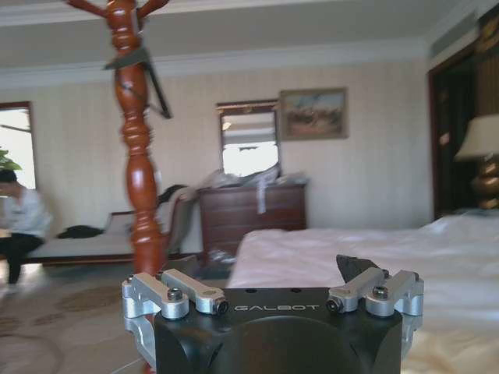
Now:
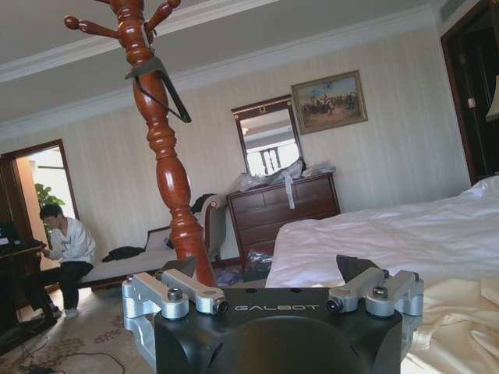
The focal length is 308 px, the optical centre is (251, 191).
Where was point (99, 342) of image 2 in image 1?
[39, 324]
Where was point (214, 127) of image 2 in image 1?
[196, 118]
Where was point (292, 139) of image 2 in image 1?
[273, 142]
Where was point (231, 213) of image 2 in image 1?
[200, 208]
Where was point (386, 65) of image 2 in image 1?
[373, 88]
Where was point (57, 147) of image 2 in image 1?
[25, 109]
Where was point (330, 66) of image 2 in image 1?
[320, 79]
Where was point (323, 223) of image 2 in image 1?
[289, 236]
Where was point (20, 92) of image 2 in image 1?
out of view
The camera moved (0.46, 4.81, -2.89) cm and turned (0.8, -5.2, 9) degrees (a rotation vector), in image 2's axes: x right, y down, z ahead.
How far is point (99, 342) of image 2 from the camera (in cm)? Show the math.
In image 1: (39, 324)
Lens distortion: small
Without the rotation = (39, 324) rotated by (-0.8, 5.2, -9) degrees = (99, 350)
Disparity in y = 350 - 342 = 8 px, too small to triangulate
Depth ~ 229.3 cm
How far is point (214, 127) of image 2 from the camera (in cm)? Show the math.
In image 1: (196, 118)
Lens distortion: small
Without the rotation = (196, 118) rotated by (-0.8, 5.2, -9) degrees = (214, 131)
Disparity in y = 131 - 127 = 4 px, too small to triangulate
Depth ~ 385.6 cm
